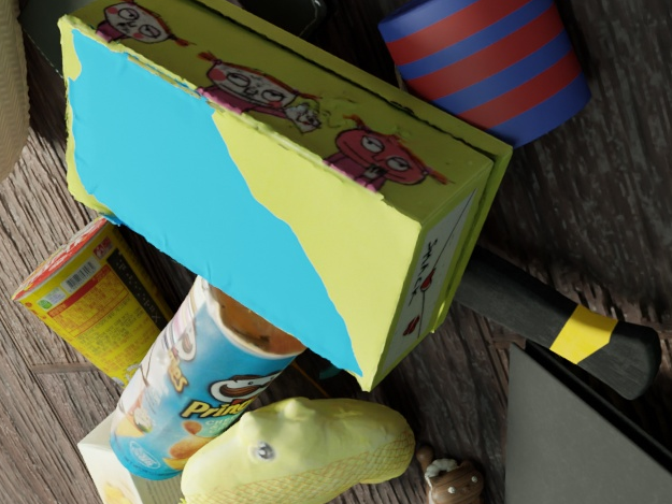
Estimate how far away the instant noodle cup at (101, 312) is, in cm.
76.1
